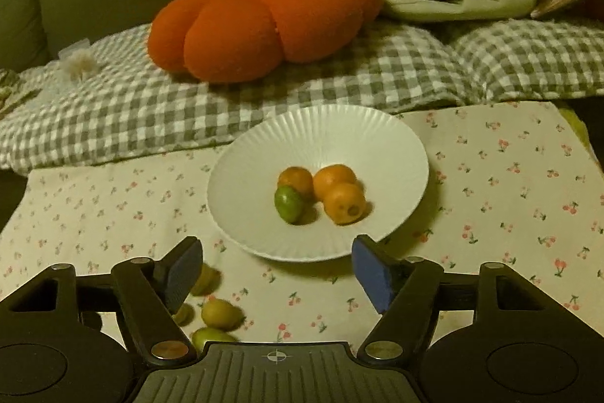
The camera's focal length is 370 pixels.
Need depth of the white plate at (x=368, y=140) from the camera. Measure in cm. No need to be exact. About 38 cm
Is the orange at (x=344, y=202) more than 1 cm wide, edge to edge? Yes
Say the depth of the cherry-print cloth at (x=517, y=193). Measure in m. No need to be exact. About 0.30 m
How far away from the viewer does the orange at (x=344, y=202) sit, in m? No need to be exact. About 0.30 m
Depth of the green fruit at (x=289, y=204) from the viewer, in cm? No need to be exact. About 32 cm
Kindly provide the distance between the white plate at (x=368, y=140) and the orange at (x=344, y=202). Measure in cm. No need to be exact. About 11 cm
